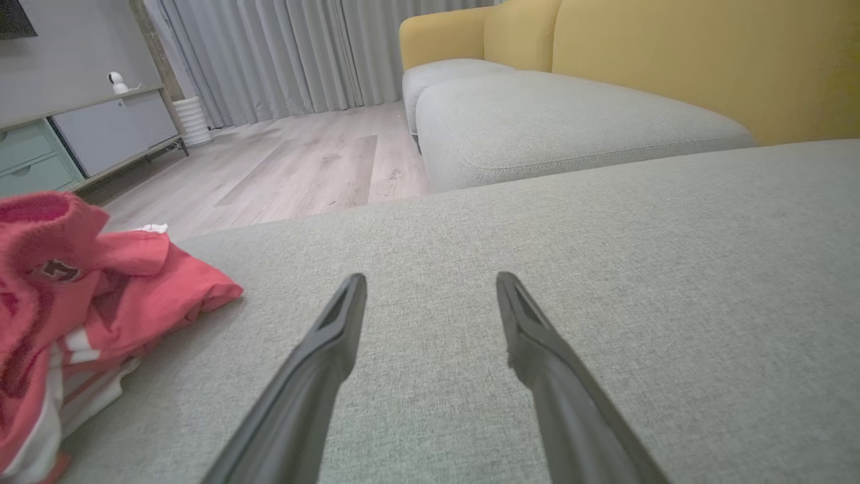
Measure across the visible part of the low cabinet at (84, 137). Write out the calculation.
Real span ≈ 37.2 cm
Edge pixels: (77, 107), (96, 181)
Span in the image = √((96 - 77)² + (181 - 107)²) = 76 px
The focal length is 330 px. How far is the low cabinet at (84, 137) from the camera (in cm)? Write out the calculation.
Depth = focal length · real span / span in the image = 330 · 37.2 / 76 = 161.5 cm
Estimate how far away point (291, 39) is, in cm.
294.9
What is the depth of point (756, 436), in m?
0.125
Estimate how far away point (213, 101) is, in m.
3.123
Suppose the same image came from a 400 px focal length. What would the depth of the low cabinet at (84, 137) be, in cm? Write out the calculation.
Depth = focal length · real span / span in the image = 400 · 37.2 / 76 = 195.8 cm
